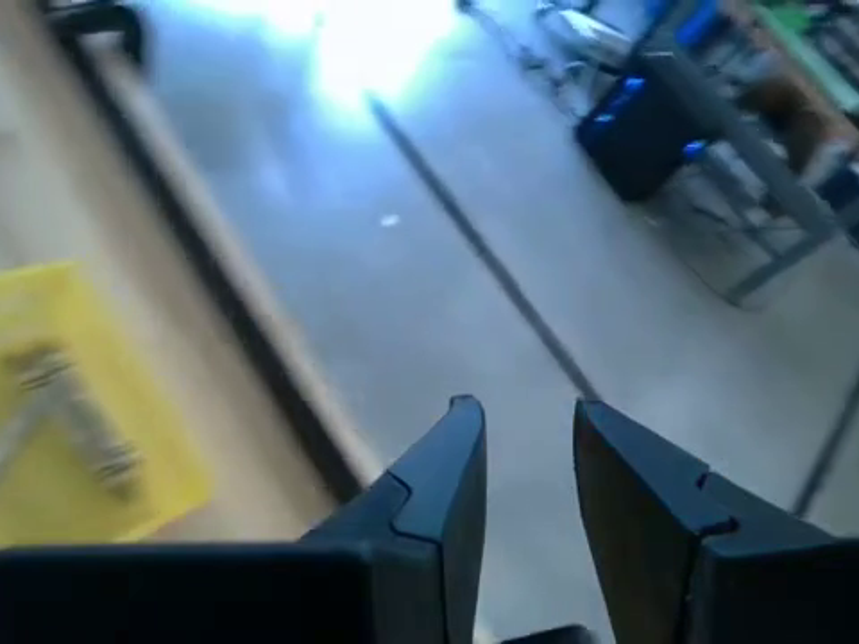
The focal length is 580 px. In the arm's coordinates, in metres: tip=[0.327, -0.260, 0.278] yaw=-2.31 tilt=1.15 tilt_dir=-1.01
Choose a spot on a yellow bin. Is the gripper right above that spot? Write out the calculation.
Yellow bin: at (6, 421)
Going straight down, the gripper lands: below the image
Gap right in the image ≈ -0.139 m
Gap up in the image ≈ 0.098 m
Image right, in the arm's axes = (cos(yaw), sin(yaw)) = (cos(-2.31), sin(-2.31)) = (-0.674, -0.739)
Image up, in the arm's axes = (-sin(yaw), cos(yaw)) = (0.739, -0.674)
Move = gap right · image right + gap up · image up = -0.139 · (-0.674, -0.739) + 0.098 · (0.739, -0.674) = (0.166, 0.037) m
Target = tip + move = (0.327, -0.260) + (0.166, 0.037) = (0.493, -0.223) m
Distance to move = √(0.166² + 0.037²) = 0.170 m
Lined up (within 0.02 m)? 0.170 ≥ 0.02, so no
